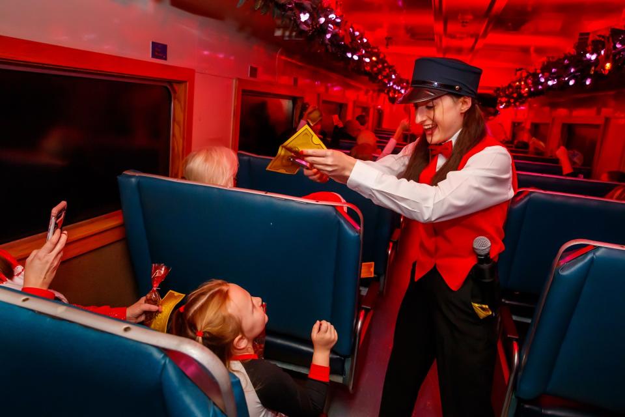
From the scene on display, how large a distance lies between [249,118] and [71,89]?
99.9 inches

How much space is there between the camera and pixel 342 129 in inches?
307

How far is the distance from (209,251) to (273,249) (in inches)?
13.5

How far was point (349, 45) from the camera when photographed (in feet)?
18.0

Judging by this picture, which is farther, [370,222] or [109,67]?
[370,222]

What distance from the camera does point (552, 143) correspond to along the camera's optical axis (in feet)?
31.0

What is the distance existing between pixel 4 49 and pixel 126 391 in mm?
1677

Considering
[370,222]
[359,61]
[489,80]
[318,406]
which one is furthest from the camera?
[489,80]

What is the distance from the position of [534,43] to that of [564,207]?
25.5 ft

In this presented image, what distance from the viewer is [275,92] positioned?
206 inches

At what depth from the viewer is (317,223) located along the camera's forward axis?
6.53ft

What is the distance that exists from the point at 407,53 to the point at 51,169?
11.8 meters

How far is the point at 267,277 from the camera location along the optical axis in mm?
2170

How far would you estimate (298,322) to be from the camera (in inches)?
87.4

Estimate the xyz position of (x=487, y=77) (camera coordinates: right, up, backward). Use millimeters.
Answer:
(6578, 4894, -16422)

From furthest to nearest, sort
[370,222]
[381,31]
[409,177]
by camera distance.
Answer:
[381,31] > [370,222] > [409,177]

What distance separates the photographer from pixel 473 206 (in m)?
1.69

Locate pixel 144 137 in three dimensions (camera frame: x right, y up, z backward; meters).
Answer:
(-1.16, 0.49, -3.02)

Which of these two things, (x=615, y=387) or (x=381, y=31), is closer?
(x=615, y=387)

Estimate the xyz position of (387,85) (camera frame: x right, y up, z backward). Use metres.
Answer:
(1.79, 2.96, -10.51)

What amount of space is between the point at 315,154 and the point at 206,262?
36.1 inches

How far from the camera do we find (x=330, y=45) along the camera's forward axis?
4801 mm

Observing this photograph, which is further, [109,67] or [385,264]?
[385,264]
